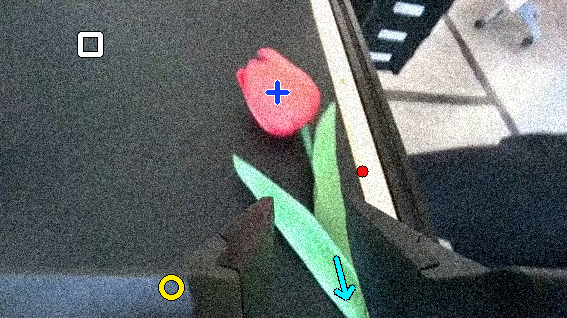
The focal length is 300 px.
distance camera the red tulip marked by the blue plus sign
Estimated at 150 mm.
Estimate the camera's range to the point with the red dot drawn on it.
About 173 mm from the camera.
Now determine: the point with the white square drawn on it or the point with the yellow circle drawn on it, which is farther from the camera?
The point with the white square drawn on it is more distant.
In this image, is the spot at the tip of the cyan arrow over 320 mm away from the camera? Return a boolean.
False
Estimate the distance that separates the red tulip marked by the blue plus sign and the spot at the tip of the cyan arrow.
Straight line: 103 mm.
